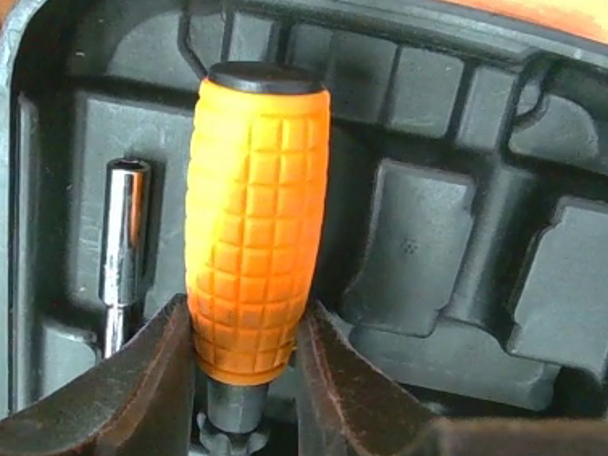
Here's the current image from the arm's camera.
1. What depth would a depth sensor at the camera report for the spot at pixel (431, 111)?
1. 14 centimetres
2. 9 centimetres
1
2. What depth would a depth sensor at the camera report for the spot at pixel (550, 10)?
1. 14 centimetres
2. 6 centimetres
1
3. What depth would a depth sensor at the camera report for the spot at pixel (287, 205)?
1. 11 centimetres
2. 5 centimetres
1
